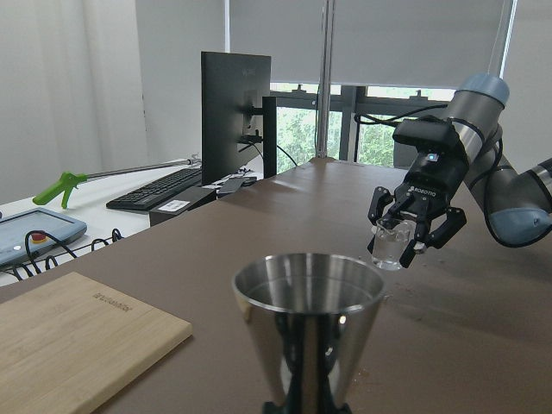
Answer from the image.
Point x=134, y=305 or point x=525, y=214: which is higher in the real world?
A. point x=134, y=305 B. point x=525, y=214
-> B.
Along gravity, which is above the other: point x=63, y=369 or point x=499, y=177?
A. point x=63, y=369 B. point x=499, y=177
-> B.
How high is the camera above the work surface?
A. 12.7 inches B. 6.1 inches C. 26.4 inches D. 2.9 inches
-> A.
